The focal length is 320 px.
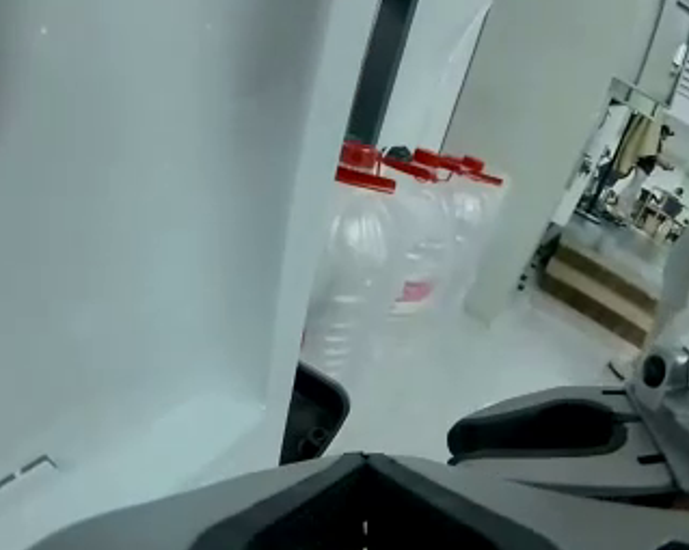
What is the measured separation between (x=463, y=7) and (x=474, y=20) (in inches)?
2.78

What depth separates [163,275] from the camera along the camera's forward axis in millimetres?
113

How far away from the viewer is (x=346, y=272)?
476mm

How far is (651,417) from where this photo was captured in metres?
0.116

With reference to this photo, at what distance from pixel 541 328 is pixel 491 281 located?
1.254ft

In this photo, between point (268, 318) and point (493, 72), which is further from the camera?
point (493, 72)

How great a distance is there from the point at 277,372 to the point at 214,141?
126mm

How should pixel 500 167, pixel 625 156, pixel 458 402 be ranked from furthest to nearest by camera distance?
pixel 625 156
pixel 500 167
pixel 458 402

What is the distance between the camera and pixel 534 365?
0.975 metres

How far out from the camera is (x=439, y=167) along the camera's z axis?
72.5cm

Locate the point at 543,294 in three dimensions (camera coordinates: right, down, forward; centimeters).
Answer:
(99.3, 8.9, 147.0)

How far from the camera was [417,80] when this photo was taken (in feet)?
3.305

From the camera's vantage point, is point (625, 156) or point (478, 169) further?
point (625, 156)

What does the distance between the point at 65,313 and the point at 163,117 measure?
69mm

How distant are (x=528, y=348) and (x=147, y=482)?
120.2 centimetres

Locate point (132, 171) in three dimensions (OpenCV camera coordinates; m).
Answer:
(-0.063, -0.031, 0.086)

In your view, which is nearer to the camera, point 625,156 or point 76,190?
point 76,190

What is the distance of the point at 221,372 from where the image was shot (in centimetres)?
16.5

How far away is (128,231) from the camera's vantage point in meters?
0.094

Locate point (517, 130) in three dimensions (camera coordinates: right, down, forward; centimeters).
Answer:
(51.4, -44.3, 86.9)

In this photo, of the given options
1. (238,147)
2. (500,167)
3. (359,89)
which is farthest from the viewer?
(359,89)

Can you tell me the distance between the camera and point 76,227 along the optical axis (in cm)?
8.0
